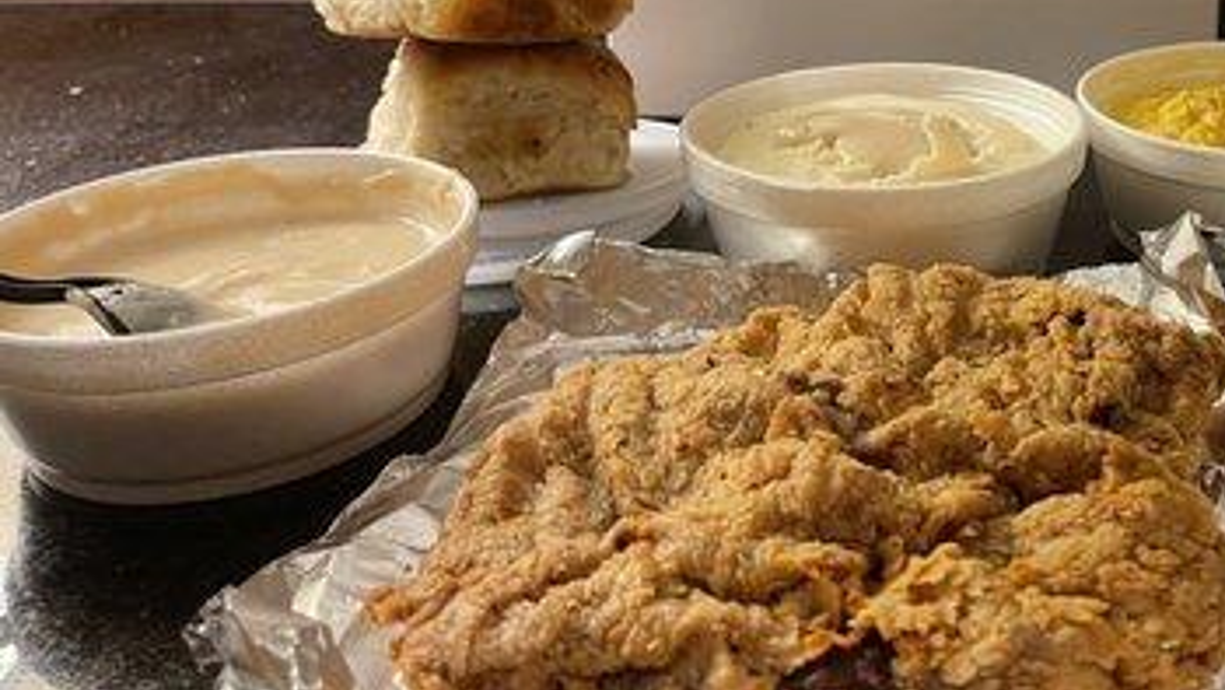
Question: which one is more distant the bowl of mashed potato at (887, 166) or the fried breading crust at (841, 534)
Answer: bowl of mashed potato

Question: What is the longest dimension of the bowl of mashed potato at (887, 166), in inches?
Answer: 4.1

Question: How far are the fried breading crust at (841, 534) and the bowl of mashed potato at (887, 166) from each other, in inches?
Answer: 7.1

